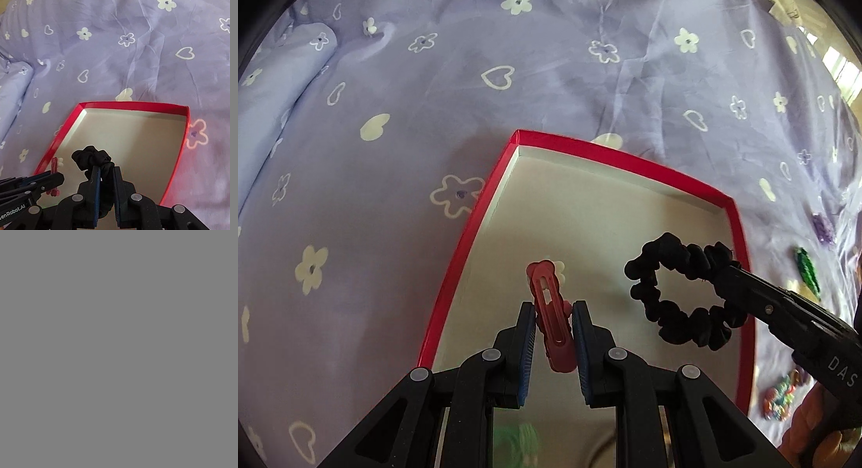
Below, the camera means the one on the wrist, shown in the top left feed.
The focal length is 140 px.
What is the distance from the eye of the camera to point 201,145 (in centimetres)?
13.7

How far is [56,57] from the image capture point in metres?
0.450

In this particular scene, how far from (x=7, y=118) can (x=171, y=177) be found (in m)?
0.598

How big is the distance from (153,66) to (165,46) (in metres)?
0.056

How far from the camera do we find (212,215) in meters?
0.084

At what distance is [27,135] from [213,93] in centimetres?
44.9

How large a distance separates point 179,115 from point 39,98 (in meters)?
0.431

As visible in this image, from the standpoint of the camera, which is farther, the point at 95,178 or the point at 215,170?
the point at 215,170

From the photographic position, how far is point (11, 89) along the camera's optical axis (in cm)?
47.2

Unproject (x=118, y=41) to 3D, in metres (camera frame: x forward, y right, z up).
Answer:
(0.316, 0.012, 0.183)

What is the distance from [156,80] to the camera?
0.759 feet

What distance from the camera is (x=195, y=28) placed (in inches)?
8.64

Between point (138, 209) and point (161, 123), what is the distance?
13.6 cm

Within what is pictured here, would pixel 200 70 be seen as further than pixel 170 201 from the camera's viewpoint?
Yes

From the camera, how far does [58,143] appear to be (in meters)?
0.248

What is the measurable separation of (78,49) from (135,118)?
308mm

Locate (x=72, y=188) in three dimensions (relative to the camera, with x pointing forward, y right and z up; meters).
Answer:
(0.183, -0.063, -0.108)

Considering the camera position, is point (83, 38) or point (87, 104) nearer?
point (87, 104)

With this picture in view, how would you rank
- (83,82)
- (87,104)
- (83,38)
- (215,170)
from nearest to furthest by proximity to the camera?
(215,170), (87,104), (83,82), (83,38)

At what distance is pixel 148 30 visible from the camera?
0.280m

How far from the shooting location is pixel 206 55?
19.3cm

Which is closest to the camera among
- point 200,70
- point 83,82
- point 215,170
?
point 215,170

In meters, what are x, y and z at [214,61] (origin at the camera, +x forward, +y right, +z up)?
(0.180, 0.166, 0.095)
